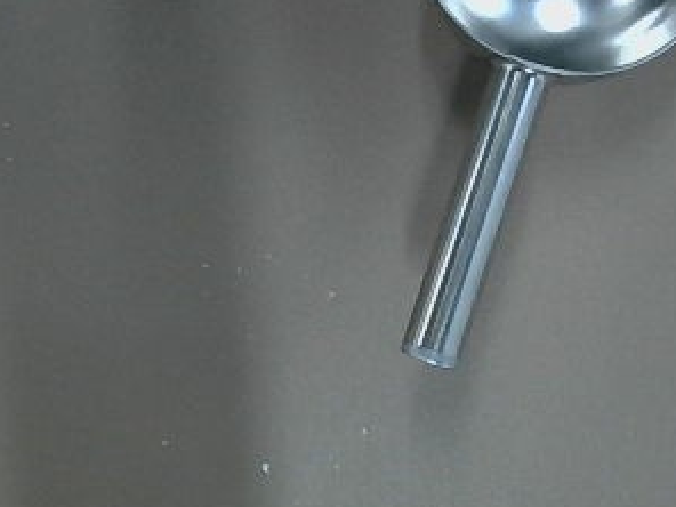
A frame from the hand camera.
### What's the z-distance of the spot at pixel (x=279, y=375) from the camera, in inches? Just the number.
14.8

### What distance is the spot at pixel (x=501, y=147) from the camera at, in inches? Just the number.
12.4

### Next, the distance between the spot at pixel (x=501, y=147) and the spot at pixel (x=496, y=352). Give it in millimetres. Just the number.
87

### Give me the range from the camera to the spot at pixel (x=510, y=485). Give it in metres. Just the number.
0.376

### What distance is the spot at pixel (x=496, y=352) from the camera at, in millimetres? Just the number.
371

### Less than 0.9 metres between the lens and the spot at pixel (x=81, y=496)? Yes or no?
Yes

